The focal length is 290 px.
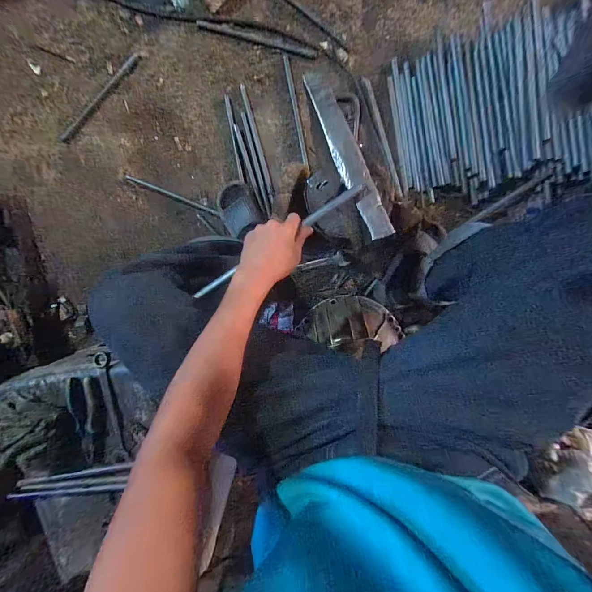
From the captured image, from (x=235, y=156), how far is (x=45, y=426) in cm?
75.3

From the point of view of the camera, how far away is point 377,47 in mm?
777

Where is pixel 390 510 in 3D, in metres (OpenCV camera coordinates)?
(0.083, 0.187, 0.251)

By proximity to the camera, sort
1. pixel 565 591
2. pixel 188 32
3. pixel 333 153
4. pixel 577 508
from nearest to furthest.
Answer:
pixel 565 591 → pixel 333 153 → pixel 577 508 → pixel 188 32

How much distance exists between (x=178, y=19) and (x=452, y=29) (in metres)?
0.741

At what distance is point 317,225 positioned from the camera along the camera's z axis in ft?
2.240

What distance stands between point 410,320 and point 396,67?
68.6 cm

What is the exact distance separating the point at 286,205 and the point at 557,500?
37.63 inches

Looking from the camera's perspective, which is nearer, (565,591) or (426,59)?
(565,591)

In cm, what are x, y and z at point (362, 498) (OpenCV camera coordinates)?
(6.3, 19.2, 27.2)

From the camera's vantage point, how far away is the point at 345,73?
0.783 metres

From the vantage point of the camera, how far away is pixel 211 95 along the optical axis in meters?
0.814

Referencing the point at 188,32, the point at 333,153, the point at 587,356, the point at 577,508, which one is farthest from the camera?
the point at 188,32

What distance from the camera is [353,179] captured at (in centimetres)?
47.9

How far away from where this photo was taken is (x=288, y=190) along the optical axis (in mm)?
654

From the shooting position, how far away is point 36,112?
0.846 metres

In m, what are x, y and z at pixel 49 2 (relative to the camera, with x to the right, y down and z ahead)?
(-0.696, -0.828, 0.807)

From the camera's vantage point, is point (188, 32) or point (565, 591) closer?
point (565, 591)

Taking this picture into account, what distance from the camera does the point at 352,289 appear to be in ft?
2.753

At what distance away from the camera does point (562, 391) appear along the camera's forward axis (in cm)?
64.3

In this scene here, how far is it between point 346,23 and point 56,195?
971 millimetres

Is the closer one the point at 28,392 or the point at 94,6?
the point at 28,392

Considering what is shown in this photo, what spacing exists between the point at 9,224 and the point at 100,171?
1.061ft
